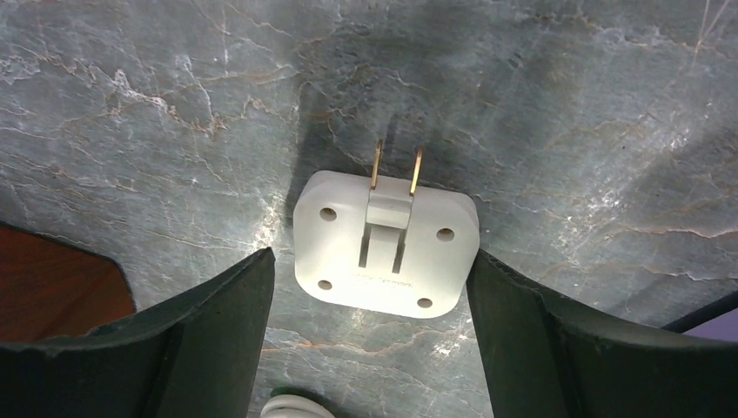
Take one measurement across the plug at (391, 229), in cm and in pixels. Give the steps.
Actual size ≈ 6.4 cm
Endpoints: (294, 212), (479, 245)
Size in the image = sqrt((479 - 294)^2 + (245 - 212)^2) = 188 px
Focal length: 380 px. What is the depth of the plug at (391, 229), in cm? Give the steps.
Depth = focal length * actual size / size in the image = 380 * 6.4 / 188 = 12.9 cm
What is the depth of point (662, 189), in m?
0.12
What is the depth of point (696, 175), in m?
0.12
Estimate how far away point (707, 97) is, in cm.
10.4
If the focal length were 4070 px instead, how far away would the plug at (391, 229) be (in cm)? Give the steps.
Depth = focal length * actual size / size in the image = 4070 * 6.4 / 188 = 138.6 cm
